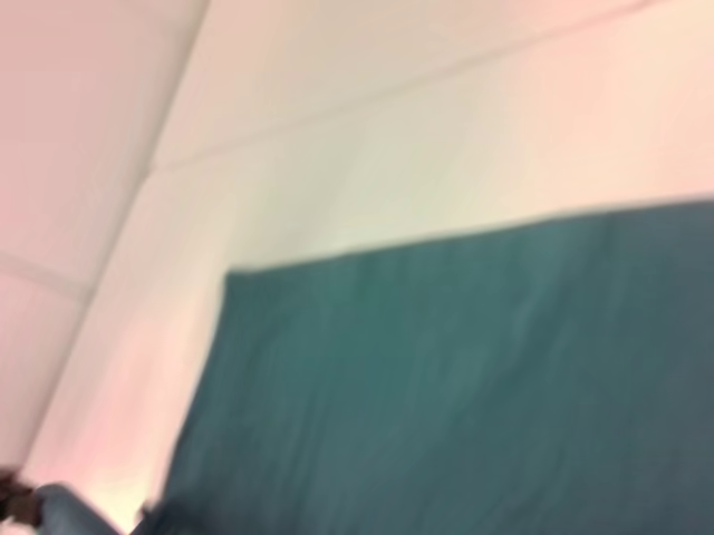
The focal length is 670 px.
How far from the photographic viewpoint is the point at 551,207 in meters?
0.40

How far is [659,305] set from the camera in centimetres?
32.7

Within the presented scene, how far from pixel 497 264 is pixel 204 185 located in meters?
0.47

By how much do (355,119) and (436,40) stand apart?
0.317ft

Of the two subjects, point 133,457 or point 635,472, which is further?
point 133,457

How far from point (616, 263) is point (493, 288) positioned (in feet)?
0.25

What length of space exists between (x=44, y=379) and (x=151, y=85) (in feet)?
1.41

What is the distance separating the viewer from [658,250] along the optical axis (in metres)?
0.34

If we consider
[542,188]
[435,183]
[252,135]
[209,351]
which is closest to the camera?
[542,188]

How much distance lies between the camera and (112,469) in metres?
0.67

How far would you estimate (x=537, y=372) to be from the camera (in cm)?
35.9

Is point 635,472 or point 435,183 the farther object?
point 435,183

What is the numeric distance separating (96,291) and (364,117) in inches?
19.51

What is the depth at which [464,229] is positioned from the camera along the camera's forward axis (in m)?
0.45

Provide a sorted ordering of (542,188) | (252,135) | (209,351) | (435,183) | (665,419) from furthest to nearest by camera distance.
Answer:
(252,135), (209,351), (435,183), (542,188), (665,419)

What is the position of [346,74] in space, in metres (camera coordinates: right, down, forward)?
(-0.016, -0.186, 0.642)

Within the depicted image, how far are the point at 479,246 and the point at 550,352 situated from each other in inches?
3.70

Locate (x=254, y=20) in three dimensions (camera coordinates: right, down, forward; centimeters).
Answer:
(-13.7, -31.6, 86.1)

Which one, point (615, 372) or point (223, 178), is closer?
point (615, 372)

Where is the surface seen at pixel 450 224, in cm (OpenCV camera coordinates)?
(5.9, -3.1, 45.8)

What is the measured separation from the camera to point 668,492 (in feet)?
0.96

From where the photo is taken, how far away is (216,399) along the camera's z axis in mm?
557

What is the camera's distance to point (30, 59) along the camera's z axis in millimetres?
867
